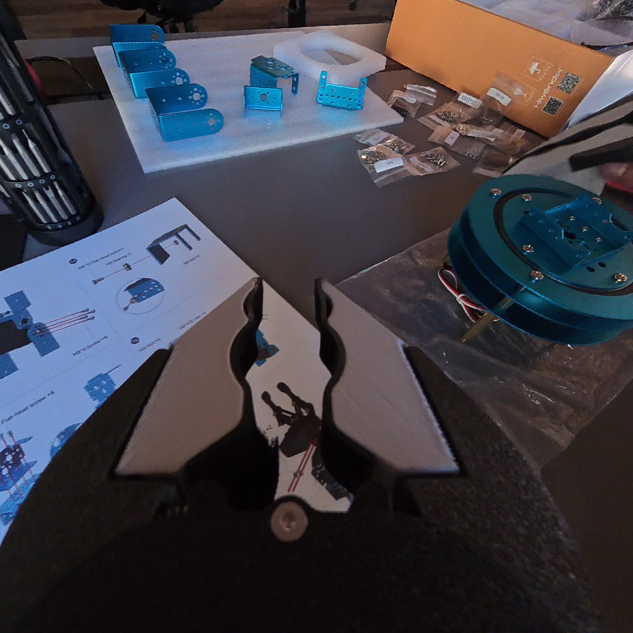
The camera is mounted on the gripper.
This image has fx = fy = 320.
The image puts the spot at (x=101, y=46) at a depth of 0.41 m.
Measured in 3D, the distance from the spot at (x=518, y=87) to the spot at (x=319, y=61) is 0.26 m.
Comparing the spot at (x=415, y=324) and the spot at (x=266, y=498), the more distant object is the spot at (x=415, y=324).
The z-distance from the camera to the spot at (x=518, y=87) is 0.42 m.
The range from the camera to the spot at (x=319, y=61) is 0.46 m.
